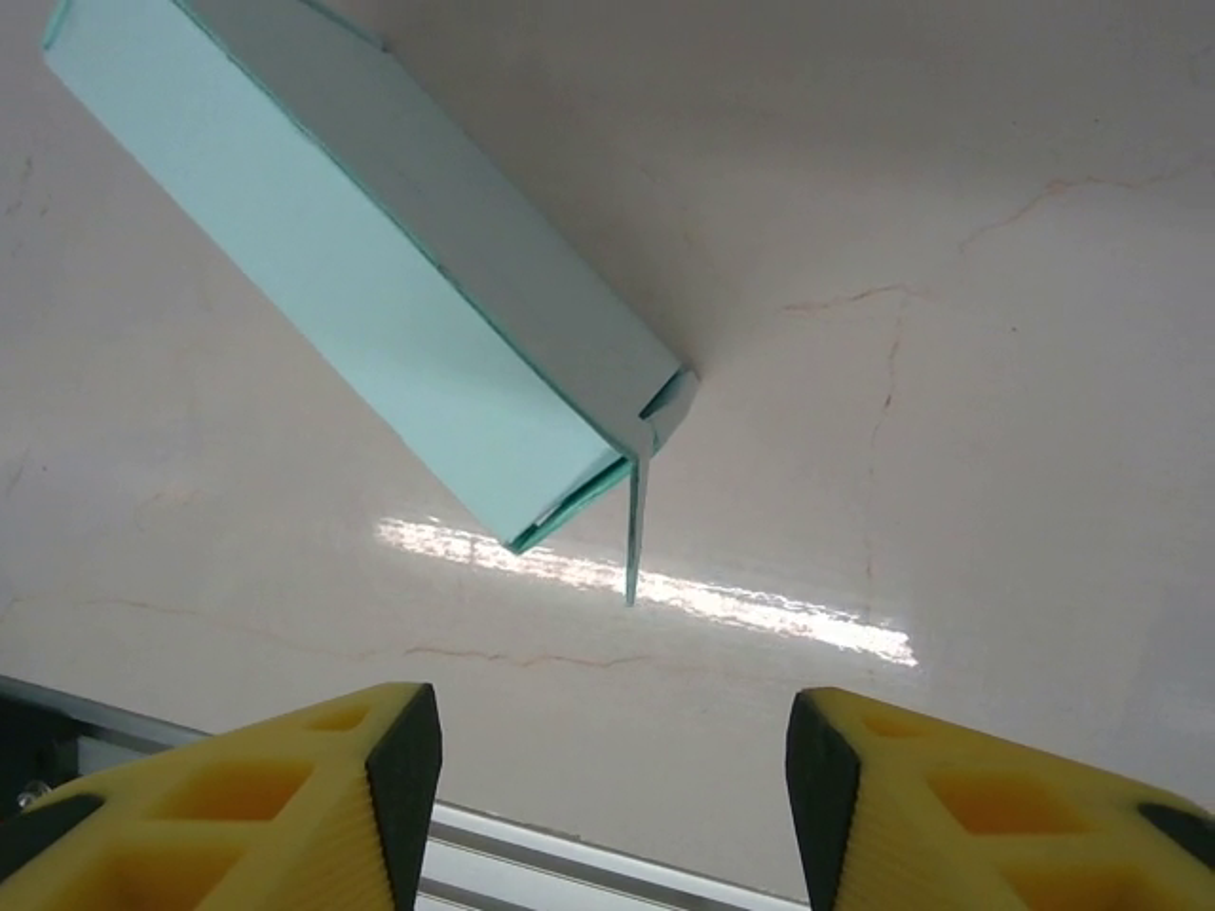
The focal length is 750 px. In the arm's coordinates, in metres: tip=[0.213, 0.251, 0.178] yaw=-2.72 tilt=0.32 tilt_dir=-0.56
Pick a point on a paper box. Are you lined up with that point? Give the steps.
Paper box: pixel (268, 112)
Where the gripper would land: (702, 460)
Offset right in the image ≈ -0.082 m
Offset up in the image ≈ 0.089 m
Image right, in the arm's axes = (cos(yaw), sin(yaw)) = (cos(-2.72), sin(-2.72)) = (-0.912, -0.409)
Image up, in the arm's axes = (-sin(yaw), cos(yaw)) = (0.409, -0.912)
Move = offset right × image right + offset up × image up = -0.082 × (-0.912, -0.409) + 0.089 × (0.409, -0.912) = (0.111, -0.048) m
Target = tip + move = (0.213, 0.251) + (0.111, -0.048) = (0.324, 0.203) m
Distance to move = √(0.111² + (-0.048)²) = 0.121 m
Lined up (within 0.02 m)? 0.121 ≥ 0.02, so no
